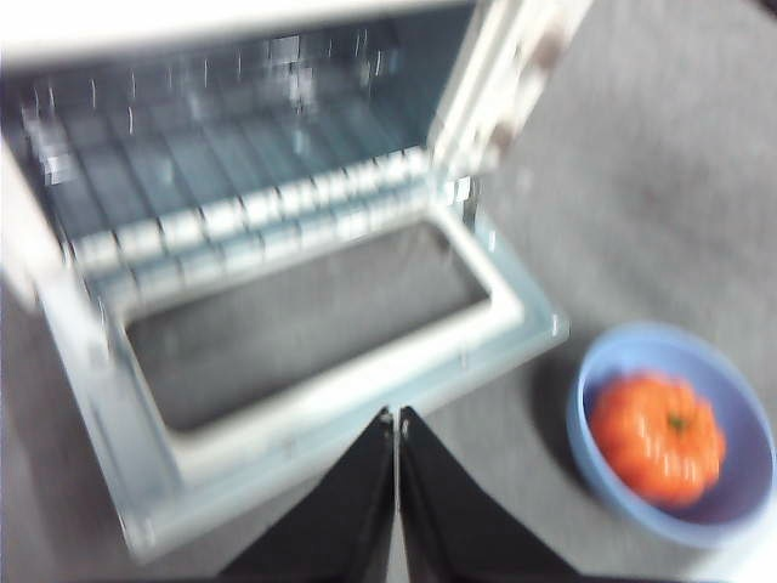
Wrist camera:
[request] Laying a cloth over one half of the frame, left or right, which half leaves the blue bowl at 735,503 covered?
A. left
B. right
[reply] B
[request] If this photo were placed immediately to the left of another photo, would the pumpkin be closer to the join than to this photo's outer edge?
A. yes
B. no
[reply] A
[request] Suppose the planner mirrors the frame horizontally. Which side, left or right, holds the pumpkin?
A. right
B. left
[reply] B
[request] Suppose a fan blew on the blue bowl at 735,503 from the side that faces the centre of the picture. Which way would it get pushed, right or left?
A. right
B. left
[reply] A
